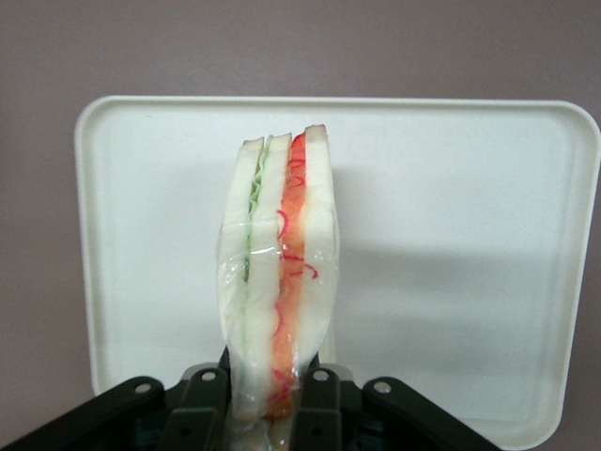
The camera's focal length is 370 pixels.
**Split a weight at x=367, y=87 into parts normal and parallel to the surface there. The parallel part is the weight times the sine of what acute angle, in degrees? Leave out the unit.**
0

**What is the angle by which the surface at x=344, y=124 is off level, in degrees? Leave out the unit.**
2

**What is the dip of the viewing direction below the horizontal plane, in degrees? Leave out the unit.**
81

